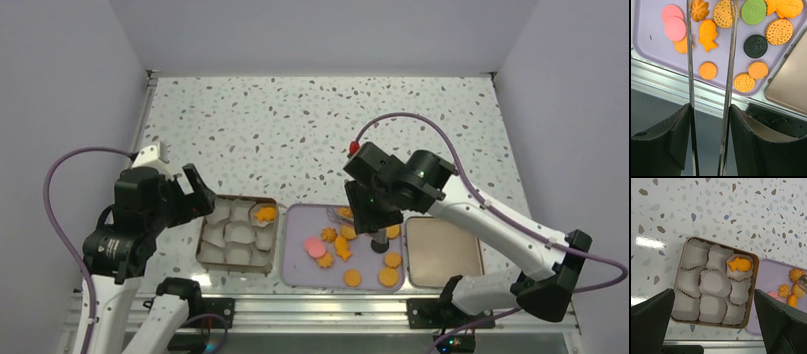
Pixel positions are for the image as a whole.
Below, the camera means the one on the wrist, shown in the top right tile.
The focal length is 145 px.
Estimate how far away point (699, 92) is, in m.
0.375
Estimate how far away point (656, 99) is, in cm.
40.1
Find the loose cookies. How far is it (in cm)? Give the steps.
Position in the image: (708, 35)
Opposite edges: (707, 19), (707, 51)
Size in pixels = 51 - 19 = 32 px
Actual size ~ 6.1 cm
Distance = focal length * actual size / size in pixels = 145 * 6.1 / 32 = 27.6 cm
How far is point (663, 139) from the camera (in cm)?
6.5
